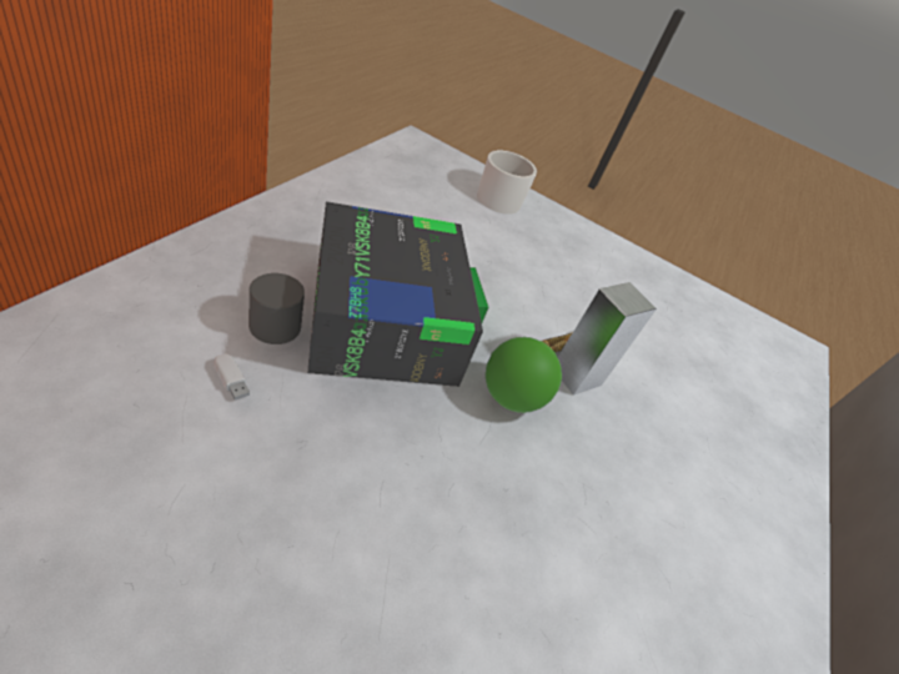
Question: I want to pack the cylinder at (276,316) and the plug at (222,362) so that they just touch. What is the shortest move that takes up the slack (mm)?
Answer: 32

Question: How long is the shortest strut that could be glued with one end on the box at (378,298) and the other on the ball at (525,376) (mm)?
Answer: 16

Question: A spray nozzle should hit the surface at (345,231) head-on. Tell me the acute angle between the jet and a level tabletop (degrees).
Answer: 90

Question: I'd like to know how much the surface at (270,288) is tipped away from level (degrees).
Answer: 0

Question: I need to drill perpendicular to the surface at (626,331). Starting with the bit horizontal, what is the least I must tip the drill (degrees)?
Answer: 0

